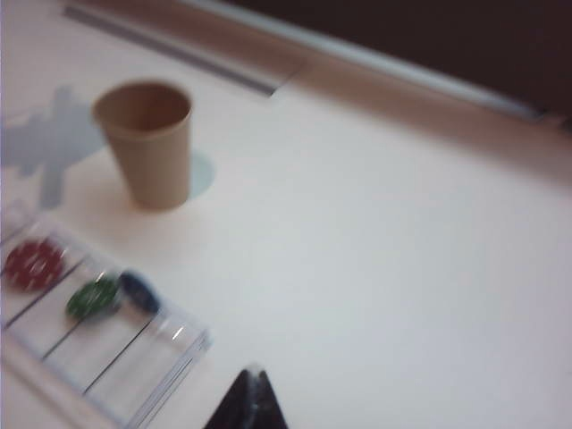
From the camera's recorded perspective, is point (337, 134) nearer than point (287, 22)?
Yes

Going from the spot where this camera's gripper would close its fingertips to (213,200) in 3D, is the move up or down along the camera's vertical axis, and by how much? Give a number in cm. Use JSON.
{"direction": "up", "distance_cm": 4.9}

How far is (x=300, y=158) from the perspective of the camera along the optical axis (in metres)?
0.434

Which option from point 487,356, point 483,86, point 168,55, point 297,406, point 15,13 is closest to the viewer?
point 297,406

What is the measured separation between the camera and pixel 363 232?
0.374 m

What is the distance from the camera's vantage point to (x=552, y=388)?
29.2cm

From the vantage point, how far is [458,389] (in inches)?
11.35

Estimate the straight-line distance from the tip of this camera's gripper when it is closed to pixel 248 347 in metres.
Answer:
0.212

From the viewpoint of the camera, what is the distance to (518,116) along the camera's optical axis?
0.506 m

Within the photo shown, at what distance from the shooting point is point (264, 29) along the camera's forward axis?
2.013 feet

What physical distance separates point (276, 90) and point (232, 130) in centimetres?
9.6

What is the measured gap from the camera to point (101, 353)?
0.946ft

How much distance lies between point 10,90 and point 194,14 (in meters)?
0.285

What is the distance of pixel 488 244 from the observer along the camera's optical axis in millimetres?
374

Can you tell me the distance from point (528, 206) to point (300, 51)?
0.357m

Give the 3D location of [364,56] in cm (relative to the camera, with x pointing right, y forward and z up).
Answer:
(10.4, 57.8, 22.2)

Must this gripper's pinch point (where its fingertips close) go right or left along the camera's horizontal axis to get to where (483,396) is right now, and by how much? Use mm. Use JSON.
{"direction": "right", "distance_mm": 144}

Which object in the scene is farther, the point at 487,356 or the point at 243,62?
the point at 243,62

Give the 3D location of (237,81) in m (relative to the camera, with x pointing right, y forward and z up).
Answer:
(-0.069, 0.519, 0.168)

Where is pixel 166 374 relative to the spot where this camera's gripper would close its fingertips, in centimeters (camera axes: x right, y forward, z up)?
(-7.7, 18.6, -7.4)

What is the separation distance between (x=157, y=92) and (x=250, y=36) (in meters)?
0.303

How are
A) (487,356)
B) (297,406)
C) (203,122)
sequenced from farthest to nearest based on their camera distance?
(203,122) > (487,356) > (297,406)

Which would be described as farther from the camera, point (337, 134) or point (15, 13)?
point (15, 13)

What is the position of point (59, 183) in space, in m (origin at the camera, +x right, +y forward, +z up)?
(-0.221, 0.390, 0.028)

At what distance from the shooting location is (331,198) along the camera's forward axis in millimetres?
398

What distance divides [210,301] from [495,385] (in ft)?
0.716

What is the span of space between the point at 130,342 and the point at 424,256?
0.815ft
